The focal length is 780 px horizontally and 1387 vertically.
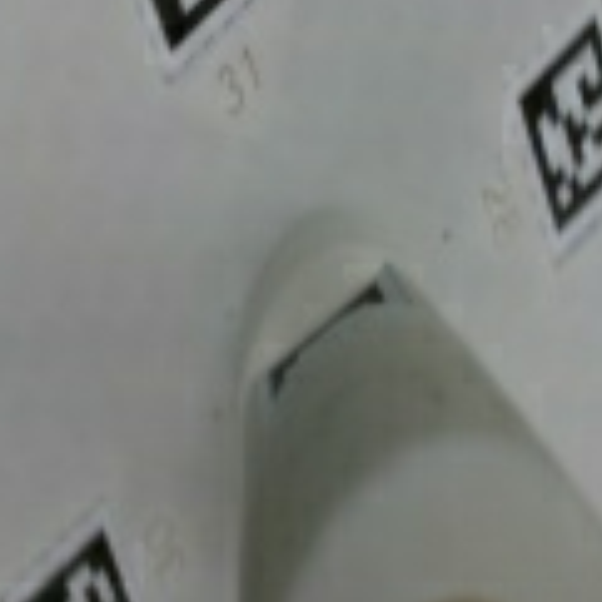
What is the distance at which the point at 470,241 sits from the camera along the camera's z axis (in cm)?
17.6

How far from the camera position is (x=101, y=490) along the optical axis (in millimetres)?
176

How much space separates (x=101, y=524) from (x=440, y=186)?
0.086 m

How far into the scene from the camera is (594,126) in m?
0.175

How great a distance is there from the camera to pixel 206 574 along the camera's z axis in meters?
0.180

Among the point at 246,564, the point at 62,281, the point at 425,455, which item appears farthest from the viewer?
the point at 62,281

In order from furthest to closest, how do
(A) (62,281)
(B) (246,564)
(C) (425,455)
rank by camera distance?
1. (A) (62,281)
2. (B) (246,564)
3. (C) (425,455)

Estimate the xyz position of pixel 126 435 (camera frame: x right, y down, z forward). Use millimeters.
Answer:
(-38, 16, 175)

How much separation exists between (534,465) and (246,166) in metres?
0.105

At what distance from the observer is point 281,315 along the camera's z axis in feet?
0.546

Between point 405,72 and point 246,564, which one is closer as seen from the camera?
point 246,564

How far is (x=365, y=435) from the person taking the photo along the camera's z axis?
82mm

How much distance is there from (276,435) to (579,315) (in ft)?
0.331

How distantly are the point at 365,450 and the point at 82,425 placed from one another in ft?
0.360

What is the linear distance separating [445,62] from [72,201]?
0.082m

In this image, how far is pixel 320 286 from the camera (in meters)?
0.168

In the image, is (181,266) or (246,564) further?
(181,266)

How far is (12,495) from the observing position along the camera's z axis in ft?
0.574

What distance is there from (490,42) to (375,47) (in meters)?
0.026

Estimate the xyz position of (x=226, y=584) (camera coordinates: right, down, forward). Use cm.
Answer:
(-1.7, 3.6, 18.1)

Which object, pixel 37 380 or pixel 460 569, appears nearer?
pixel 460 569

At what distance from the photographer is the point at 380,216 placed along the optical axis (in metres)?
0.174

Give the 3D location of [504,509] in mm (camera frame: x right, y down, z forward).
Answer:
(20, 11, 75)
